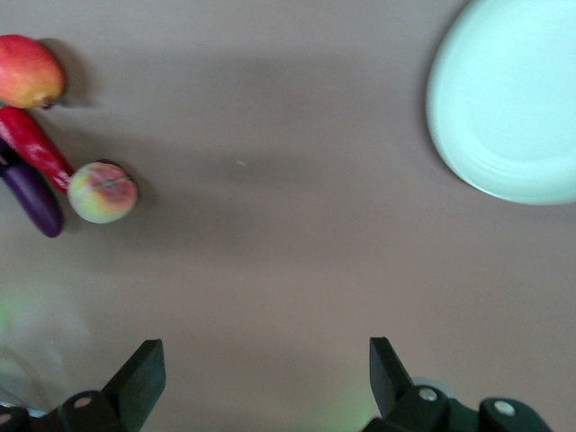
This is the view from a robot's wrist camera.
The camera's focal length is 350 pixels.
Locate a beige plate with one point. Not in frame
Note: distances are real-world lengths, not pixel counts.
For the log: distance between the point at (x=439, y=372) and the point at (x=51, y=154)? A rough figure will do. Around 63 cm
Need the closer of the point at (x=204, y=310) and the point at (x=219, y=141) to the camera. The point at (x=219, y=141)
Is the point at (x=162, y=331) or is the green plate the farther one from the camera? The point at (x=162, y=331)
